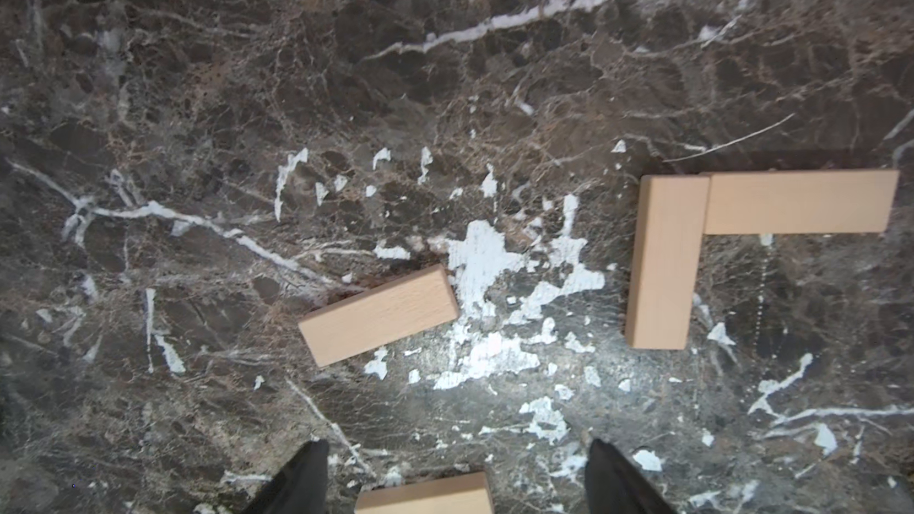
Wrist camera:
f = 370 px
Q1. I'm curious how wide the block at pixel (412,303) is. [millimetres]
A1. 31 millimetres

